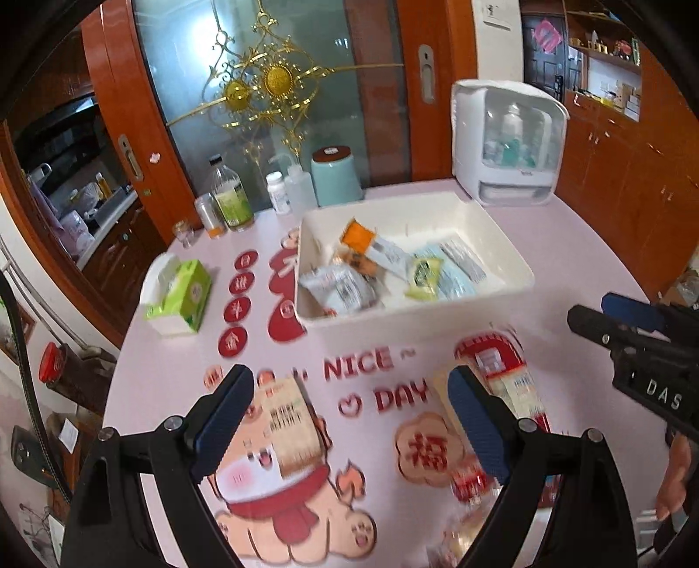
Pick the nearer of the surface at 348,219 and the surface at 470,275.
the surface at 470,275

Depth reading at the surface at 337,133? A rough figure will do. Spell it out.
fifty-nine centimetres

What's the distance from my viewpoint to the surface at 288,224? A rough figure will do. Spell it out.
sixty-one centimetres

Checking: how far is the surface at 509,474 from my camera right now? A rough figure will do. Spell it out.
five centimetres

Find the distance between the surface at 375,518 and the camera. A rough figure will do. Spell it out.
twenty-two centimetres

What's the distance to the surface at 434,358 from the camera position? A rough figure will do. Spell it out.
thirty-four centimetres

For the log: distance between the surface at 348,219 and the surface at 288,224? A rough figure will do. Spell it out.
nineteen centimetres

